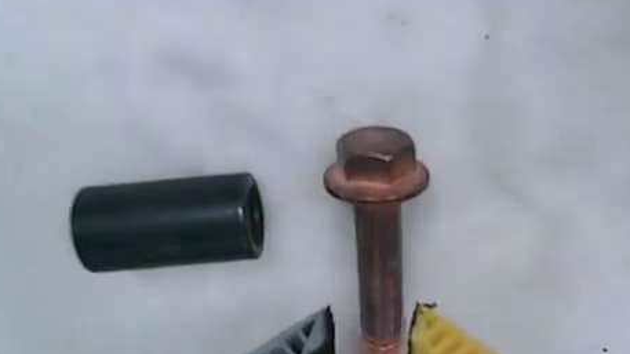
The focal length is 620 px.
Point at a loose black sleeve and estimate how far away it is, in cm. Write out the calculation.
Pixel: (164, 222)
Endpoints: (163, 180), (171, 267)
Apparent span = √((171 - 163)² + (267 - 180)²) = 87 px
Real span ≈ 1.8 cm
Depth = focal length × real span / apparent span = 620 × 1.8 / 87 = 12.8 cm
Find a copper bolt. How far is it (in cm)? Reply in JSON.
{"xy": [379, 272], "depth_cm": 12.7}
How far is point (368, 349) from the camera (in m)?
0.135
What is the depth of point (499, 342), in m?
0.151
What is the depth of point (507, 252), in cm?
14.2
